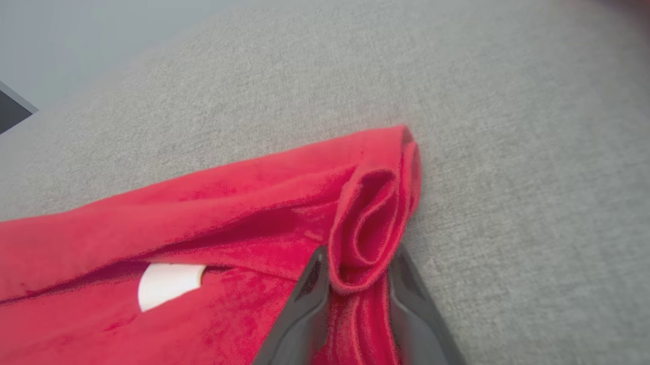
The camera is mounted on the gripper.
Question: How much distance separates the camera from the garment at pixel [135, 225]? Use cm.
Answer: 12.1

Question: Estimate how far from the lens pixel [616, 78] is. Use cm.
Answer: 10.0

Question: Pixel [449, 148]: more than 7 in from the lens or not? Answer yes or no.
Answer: No

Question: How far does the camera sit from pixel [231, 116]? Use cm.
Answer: 17.1

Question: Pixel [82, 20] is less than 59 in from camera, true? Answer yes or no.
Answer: Yes

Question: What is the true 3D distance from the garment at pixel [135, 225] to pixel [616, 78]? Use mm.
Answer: 174

